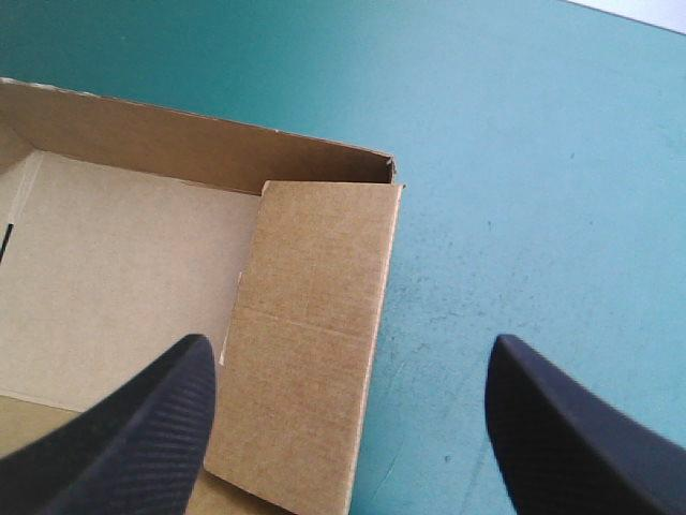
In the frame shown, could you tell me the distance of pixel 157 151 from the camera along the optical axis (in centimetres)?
37.4

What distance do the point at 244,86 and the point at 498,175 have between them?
21.7 centimetres

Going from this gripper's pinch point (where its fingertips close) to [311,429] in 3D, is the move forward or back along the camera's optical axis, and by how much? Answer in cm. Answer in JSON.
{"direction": "forward", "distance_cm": 12.8}

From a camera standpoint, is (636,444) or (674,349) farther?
(674,349)

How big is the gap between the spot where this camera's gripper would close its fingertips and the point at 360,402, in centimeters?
12.6

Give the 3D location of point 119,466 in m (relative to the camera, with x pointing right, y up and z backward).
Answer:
(-0.031, -0.033, -0.075)

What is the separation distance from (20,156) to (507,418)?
1.391 ft

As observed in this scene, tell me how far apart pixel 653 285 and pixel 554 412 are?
360mm

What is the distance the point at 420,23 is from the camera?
0.452 m

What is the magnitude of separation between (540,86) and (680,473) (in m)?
0.414

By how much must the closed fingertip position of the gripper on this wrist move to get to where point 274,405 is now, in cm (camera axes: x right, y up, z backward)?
(-3.5, -5.4, -14.4)

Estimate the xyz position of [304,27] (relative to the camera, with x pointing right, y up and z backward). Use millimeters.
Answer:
(-32, 174, -453)

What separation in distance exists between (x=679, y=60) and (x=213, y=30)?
0.389 metres

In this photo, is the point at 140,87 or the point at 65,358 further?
the point at 140,87

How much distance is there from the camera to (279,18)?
1.492 feet

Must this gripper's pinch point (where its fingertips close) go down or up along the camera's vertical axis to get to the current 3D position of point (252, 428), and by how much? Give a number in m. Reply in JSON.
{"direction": "down", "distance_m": 0.067}

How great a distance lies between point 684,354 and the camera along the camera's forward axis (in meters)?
0.378

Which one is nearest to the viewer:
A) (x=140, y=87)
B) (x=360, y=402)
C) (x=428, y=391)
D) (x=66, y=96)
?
(x=360, y=402)

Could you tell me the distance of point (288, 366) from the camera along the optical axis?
0.884 ft

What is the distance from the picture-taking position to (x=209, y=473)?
0.283 metres

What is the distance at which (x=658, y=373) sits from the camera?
375mm

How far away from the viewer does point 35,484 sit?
65 millimetres

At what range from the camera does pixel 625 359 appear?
377 mm

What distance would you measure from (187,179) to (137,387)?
1.106 feet

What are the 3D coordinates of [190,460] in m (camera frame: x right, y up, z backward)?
(-0.030, -0.045, -0.106)

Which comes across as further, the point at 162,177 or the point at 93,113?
the point at 162,177

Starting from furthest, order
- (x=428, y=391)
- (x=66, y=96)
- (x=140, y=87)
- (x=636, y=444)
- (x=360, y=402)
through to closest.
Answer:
(x=140, y=87)
(x=428, y=391)
(x=66, y=96)
(x=360, y=402)
(x=636, y=444)
